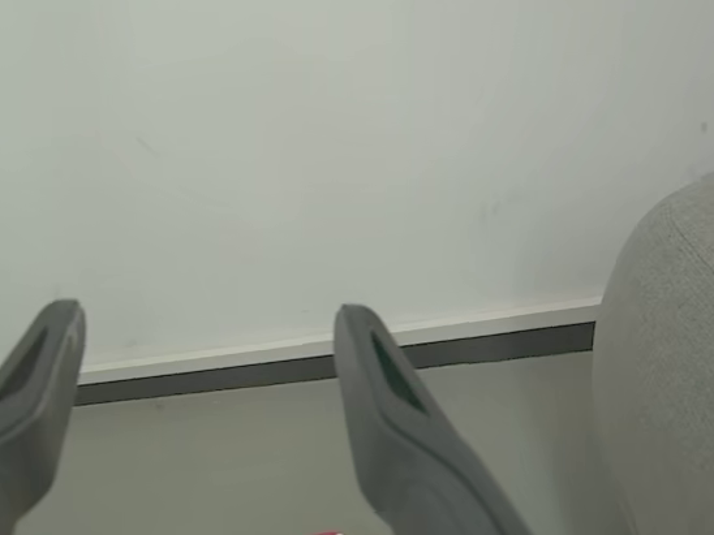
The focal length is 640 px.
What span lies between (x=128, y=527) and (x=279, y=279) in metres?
0.345

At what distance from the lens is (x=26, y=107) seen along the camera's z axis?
660 mm

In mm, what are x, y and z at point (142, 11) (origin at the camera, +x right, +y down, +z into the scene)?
(-213, -259, 612)

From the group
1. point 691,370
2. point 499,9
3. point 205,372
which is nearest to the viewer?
point 691,370

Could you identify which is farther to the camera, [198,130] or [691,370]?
[198,130]

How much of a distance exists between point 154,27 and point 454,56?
11.68 inches

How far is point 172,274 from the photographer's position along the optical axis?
776mm

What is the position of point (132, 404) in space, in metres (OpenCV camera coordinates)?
(-0.325, 0.200, 0.879)

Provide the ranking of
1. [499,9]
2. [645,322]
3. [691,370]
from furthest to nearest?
[499,9]
[645,322]
[691,370]

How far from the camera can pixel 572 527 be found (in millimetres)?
628

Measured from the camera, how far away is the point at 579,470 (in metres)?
0.678

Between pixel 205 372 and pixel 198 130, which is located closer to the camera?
pixel 198 130

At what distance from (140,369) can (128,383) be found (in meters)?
0.039

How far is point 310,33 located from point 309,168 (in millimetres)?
142

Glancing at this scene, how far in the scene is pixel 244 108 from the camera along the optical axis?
2.184ft

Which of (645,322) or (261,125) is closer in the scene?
(645,322)

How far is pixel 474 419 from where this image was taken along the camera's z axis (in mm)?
758

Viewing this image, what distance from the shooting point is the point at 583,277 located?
30.52 inches

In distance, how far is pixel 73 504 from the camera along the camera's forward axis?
73.4cm

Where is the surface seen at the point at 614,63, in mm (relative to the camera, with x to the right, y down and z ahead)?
(233, -190, 651)

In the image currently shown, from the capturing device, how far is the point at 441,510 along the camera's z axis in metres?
0.073

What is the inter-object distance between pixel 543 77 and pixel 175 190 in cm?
39.8

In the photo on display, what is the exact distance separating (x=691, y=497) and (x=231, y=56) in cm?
52.6
